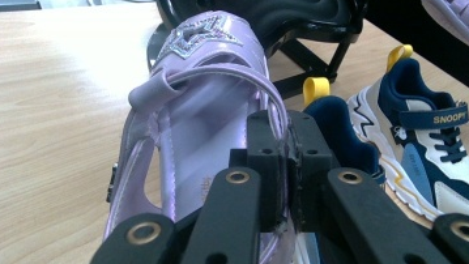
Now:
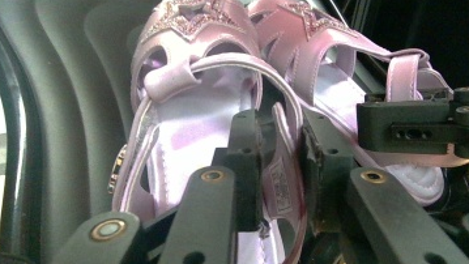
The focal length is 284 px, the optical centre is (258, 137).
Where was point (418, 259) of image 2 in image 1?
on the gripper
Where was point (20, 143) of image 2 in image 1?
out of view
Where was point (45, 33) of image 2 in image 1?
out of view
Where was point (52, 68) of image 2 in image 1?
out of view
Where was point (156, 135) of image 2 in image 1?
moved
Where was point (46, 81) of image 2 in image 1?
out of view
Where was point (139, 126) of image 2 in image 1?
moved
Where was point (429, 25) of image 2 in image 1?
out of view
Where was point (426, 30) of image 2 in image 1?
out of view
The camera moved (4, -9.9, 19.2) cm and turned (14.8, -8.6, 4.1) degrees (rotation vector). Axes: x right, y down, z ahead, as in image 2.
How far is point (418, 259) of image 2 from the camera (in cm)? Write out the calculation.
In image 1: it moves with the camera, so can't triangulate
Estimated depth ≈ 4.9 cm
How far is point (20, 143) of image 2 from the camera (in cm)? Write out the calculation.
In image 1: out of view, so can't triangulate
Estimated depth ≈ 13.0 cm
